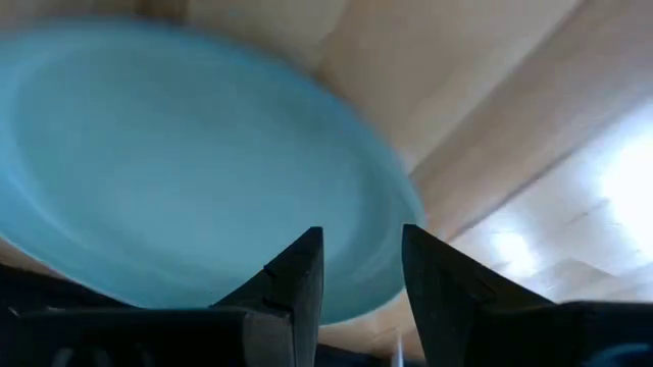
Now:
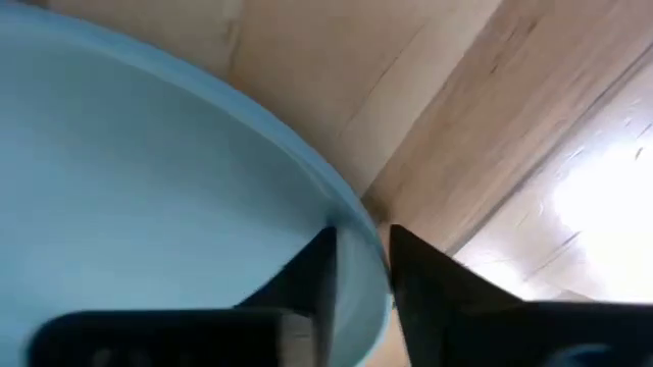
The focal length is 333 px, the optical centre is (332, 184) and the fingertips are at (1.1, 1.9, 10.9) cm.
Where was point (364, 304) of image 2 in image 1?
[392, 266]
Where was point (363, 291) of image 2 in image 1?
[394, 256]
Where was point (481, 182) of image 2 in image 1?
[504, 170]
